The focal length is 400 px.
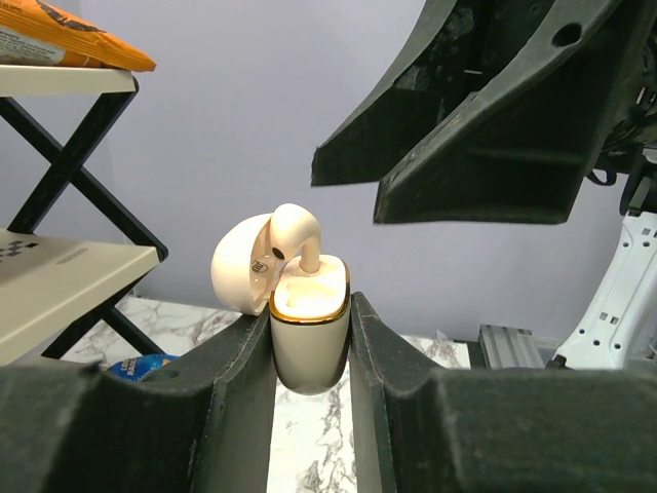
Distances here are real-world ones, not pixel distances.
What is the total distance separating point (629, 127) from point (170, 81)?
70.1 cm

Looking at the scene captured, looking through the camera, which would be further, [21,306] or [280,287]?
[21,306]

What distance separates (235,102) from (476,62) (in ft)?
1.93

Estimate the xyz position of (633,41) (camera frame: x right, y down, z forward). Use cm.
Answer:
(9.6, -6.6, 12.6)

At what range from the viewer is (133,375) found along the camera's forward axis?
0.50 metres

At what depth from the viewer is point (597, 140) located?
0.14m

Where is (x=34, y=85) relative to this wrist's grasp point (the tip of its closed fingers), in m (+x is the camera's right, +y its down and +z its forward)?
(-0.231, -0.151, 0.169)

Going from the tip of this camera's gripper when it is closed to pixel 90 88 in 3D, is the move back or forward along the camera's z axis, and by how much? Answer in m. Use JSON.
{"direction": "forward", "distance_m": 0.223}

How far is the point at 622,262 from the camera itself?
42.8 cm

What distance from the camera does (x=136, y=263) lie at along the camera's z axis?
18.27 inches

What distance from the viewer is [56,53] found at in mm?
349

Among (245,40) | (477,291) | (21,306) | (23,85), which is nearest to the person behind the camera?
(23,85)

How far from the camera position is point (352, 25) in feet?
2.02

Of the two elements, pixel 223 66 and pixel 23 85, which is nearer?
pixel 23 85

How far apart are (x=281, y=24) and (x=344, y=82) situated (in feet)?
0.44

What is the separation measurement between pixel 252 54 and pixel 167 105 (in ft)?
0.60

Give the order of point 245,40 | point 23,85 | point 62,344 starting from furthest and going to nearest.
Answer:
point 245,40 > point 62,344 > point 23,85

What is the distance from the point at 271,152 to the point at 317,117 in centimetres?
10.4

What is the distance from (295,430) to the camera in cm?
53.3

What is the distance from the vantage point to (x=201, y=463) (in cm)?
6.2

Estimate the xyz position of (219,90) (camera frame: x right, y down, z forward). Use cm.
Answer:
(-19.3, -27.7, 69.0)

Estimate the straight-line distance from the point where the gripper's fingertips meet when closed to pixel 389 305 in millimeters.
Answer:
649

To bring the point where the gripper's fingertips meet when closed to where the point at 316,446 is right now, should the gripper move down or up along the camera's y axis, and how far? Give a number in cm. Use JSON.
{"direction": "down", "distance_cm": 23.0}

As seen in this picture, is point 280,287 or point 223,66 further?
point 223,66

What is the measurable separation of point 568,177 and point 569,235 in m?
0.61

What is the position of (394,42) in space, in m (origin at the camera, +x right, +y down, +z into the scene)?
(0.098, -0.321, 0.614)

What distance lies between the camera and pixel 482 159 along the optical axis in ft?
0.45
